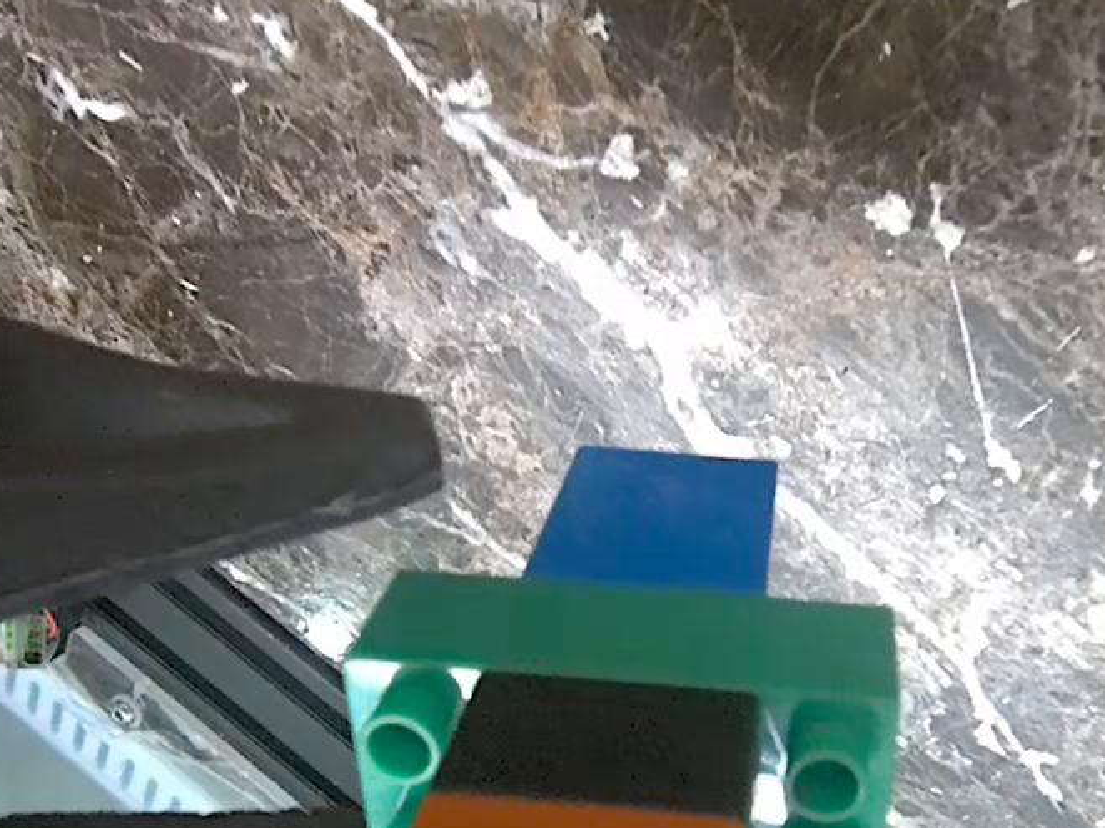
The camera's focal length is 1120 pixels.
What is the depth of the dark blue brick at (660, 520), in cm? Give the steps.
Physical span: about 3.1 cm
Edge pixels: (549, 512), (772, 528)
Span in pixels = sqrt((772 - 549)^2 + (528 - 512)^2) = 224 px
Depth = focal length * physical span / span in pixels = 1120 * 3.1 / 224 = 15.5 cm
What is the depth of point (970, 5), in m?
0.217
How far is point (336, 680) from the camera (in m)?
0.368
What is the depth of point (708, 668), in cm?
12.7
